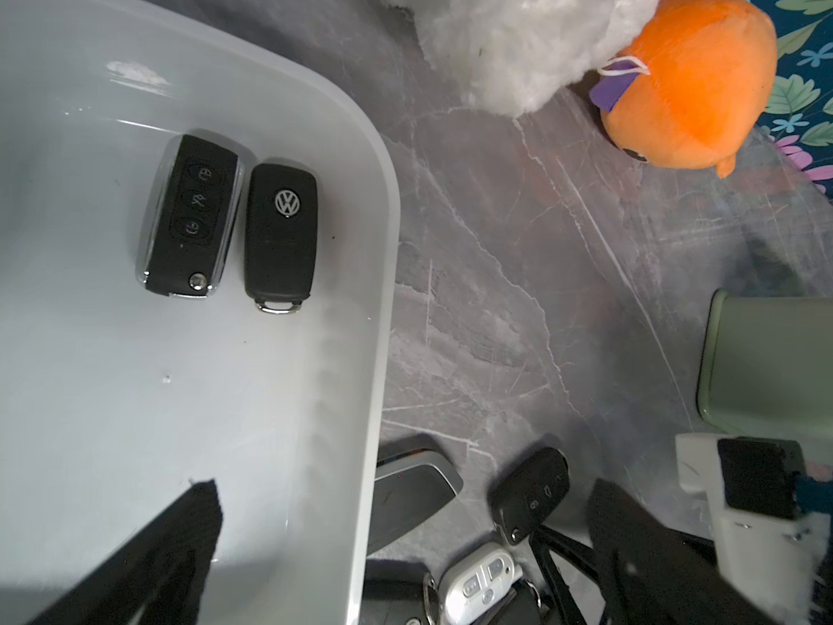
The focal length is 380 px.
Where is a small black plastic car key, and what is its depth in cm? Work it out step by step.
Location: (191, 234)
Opposite edges: (176, 295), (212, 142)
Size in the image = √((212 - 176)² + (295 - 142)²) = 157 px
Actual size ≈ 6.7 cm
Distance = focal length × actual size / size in the image = 380 × 6.7 / 157 = 16.2 cm
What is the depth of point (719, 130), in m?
0.26
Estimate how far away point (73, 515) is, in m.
0.16
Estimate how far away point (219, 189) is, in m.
0.18
